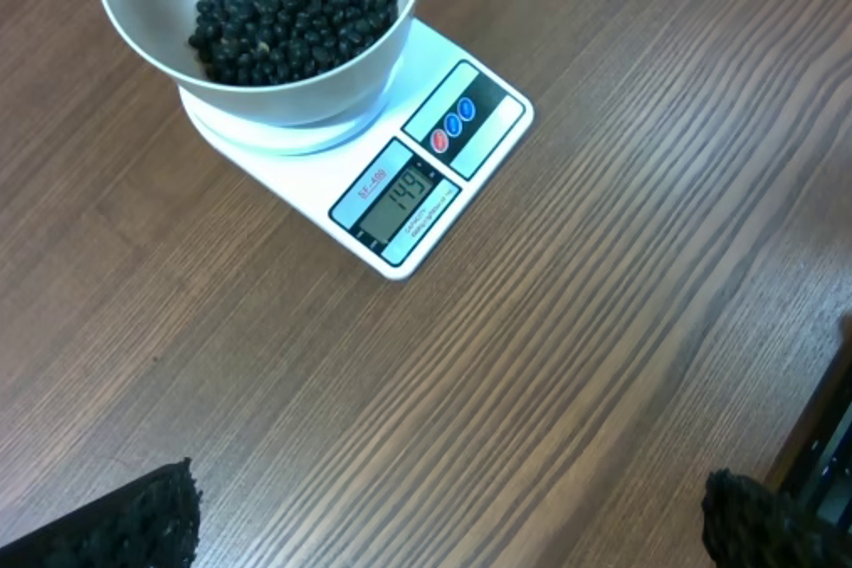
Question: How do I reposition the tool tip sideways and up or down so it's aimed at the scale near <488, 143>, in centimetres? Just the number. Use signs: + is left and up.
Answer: -1.6, 1.1

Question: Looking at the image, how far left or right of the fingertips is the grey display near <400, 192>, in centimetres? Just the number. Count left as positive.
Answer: 3.9

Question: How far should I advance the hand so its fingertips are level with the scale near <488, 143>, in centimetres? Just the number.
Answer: 28.9

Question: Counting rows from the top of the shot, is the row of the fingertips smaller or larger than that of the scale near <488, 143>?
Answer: larger

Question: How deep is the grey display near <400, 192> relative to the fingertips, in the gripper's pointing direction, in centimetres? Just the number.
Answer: 26.3

